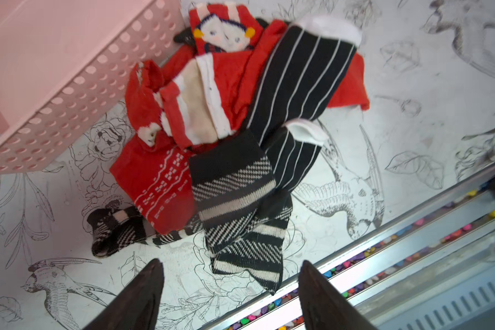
* **end effector lateral offset to the knitted black-and-white sock at column 310, row 59:** 72 millimetres to the right.
* **end effector lateral offset to the pink basket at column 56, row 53:** 235 millimetres to the left.
* **TCP vertical move in camera frame for the knitted black-and-white sock at column 310, row 59:** Up.
